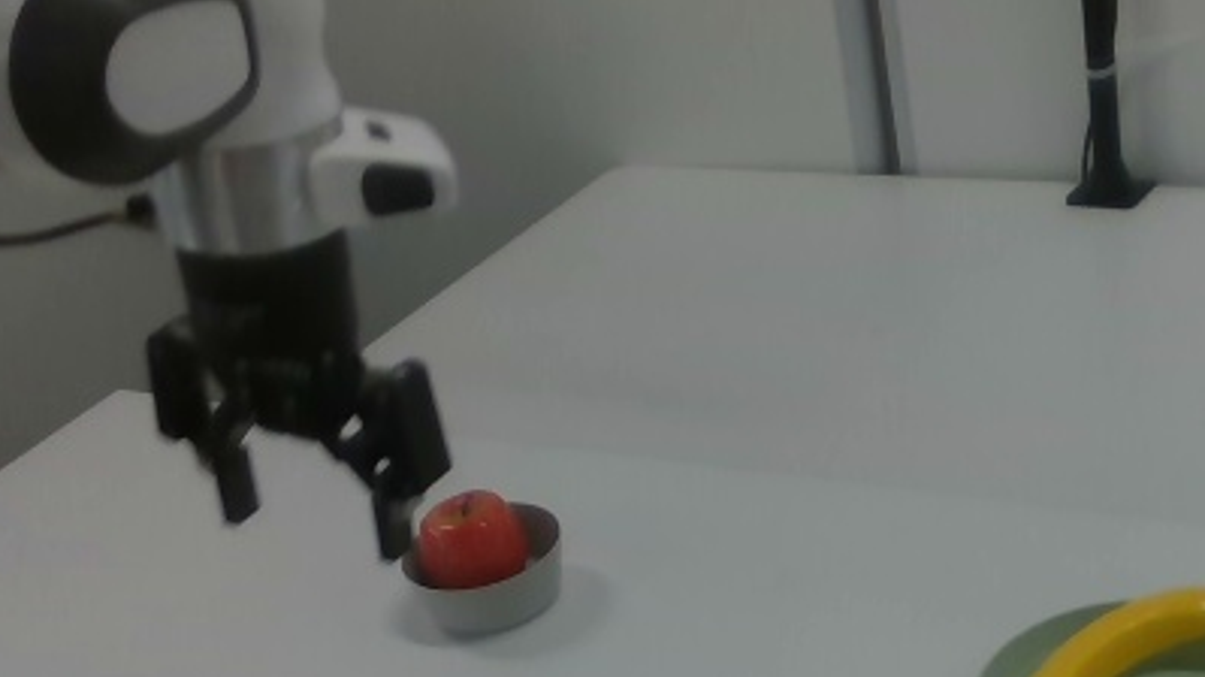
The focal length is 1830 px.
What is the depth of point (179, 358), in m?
0.884
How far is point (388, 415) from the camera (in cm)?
84.7
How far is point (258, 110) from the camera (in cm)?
76.4
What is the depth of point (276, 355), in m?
0.827
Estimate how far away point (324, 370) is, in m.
0.849
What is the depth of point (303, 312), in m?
0.823
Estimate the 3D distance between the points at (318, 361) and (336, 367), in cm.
0.9
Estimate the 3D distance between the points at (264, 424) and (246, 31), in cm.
21.8
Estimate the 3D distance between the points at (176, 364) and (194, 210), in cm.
12.3
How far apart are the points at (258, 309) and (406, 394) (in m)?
0.075
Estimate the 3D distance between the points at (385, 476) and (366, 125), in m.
0.162
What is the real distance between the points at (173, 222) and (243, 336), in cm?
5.8
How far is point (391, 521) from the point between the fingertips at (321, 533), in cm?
5.5
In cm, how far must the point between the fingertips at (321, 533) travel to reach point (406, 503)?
6.1
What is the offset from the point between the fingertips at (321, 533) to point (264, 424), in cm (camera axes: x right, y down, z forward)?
-1.6, -5.1, -4.2
